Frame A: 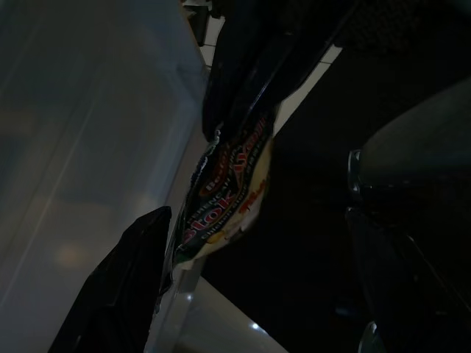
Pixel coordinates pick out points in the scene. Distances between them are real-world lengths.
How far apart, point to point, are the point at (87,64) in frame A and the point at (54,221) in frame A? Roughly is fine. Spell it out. one hundred fifty-six millimetres
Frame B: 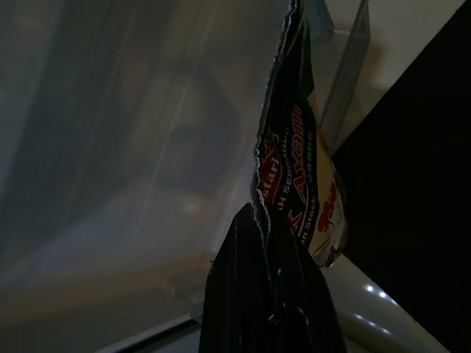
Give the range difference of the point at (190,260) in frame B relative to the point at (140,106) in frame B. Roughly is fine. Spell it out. one hundred thirty-two millimetres
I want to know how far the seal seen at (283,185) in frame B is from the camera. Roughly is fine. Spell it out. one hundred fourteen millimetres
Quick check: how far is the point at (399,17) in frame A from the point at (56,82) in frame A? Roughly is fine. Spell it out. eight hundred three millimetres
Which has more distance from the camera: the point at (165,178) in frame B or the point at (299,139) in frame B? the point at (165,178) in frame B
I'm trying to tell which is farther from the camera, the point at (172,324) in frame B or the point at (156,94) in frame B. the point at (172,324) in frame B
